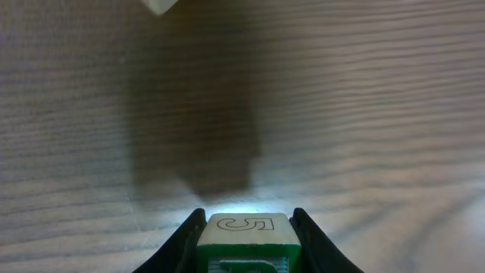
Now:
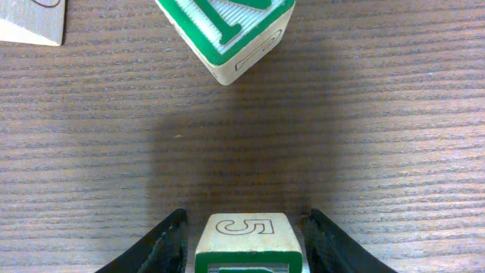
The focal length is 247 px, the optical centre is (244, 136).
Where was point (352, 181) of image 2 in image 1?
[268, 92]
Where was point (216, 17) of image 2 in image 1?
out of view
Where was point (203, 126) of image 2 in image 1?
[143, 52]
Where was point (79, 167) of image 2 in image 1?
[31, 94]
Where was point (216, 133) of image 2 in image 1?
[155, 58]
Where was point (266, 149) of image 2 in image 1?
[198, 69]
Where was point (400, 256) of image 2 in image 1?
[307, 148]
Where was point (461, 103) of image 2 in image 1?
[345, 28]
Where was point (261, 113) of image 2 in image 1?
[192, 39]
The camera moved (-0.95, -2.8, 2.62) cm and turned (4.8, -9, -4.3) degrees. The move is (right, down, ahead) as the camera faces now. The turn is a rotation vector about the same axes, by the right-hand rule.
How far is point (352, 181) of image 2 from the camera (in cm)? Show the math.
Same point in image 1: (268, 92)
Lens distortion: small
Without the rotation = (268, 92) rotated by (-4.8, 9, 4.3) degrees = (310, 116)
Disparity in y = 116 - 181 = -65 px
Pixels from centre = 116 - 136 = -20 px
Depth = (focal length * move down - pixels from centre * move ahead) / disparity = (247 * (-2.8) - (-20) * 2.62) / (-65) = (-691.6 - (-52.4)) / (-65) = -639.2 / (-65) = 9.8 cm
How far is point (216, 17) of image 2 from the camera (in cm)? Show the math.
Same point in image 1: out of view, so can't triangulate
Estimated depth ~ 6.5 cm
